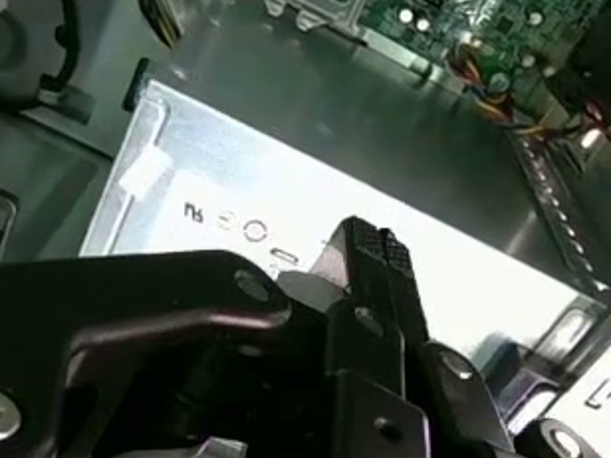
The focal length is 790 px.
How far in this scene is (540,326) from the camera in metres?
0.222

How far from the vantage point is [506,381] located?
22.4 centimetres

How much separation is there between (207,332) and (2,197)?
136 mm

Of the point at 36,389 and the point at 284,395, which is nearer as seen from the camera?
the point at 36,389

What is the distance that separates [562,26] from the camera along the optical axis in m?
0.321

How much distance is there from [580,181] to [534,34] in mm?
64

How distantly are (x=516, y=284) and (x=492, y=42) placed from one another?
141mm

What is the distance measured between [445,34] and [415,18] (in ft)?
0.045

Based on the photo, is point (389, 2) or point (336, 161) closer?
point (336, 161)

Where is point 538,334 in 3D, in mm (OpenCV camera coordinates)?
(67, 30, 223)

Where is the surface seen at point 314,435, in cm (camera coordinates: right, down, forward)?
(0.1, 2.5, 9.5)

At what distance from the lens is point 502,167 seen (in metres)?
0.285

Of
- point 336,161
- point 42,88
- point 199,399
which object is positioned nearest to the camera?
point 199,399

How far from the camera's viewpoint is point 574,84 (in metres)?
0.261

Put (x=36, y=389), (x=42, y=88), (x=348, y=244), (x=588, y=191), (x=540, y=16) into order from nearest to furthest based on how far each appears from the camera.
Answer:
1. (x=36, y=389)
2. (x=348, y=244)
3. (x=588, y=191)
4. (x=540, y=16)
5. (x=42, y=88)

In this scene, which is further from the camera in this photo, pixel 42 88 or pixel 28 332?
pixel 42 88

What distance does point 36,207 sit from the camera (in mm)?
307

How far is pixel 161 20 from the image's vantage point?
12.35 inches

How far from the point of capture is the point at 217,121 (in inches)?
7.94

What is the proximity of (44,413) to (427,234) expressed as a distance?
151 millimetres

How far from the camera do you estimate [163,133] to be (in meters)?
0.204

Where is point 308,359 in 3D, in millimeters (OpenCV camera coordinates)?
(0, 19, 114)

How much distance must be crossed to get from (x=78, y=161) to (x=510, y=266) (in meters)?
0.212
